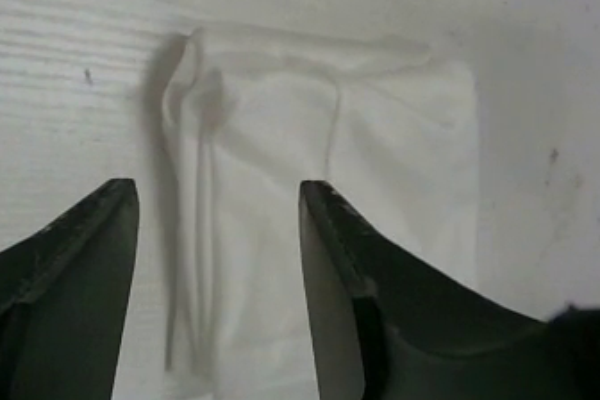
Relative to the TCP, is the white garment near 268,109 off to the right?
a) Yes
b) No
a
